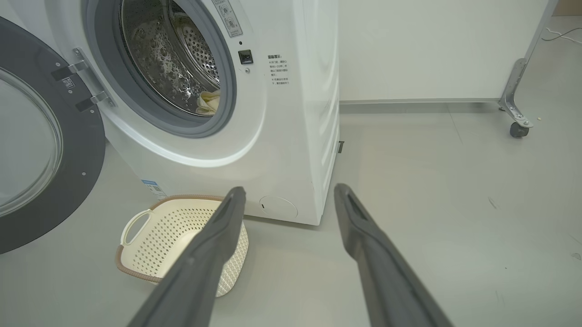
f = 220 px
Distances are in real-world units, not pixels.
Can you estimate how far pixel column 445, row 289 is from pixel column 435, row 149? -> 49.2 cm.
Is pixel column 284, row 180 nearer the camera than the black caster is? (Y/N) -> Y.
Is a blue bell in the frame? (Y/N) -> N.
